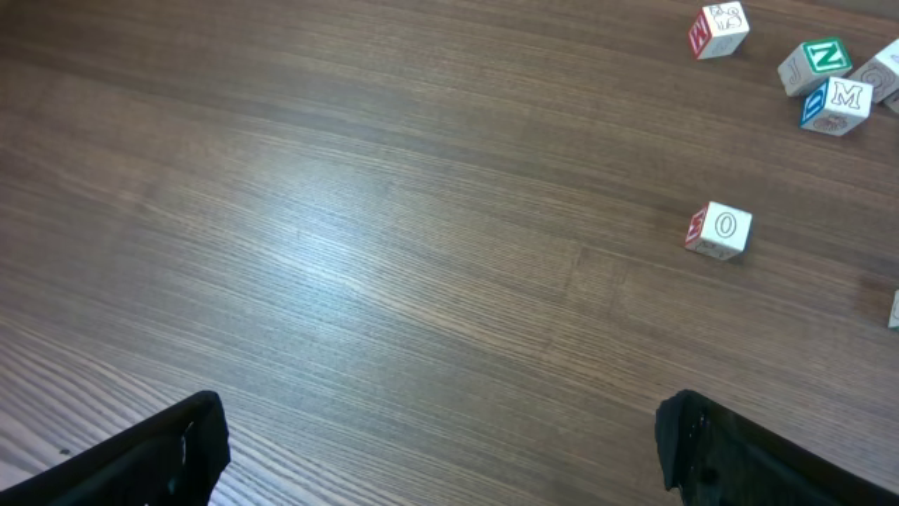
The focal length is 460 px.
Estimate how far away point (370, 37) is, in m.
0.433
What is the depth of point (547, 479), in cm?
31.5
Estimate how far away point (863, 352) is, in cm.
32.1
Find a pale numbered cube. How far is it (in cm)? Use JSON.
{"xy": [837, 103], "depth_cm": 34.2}
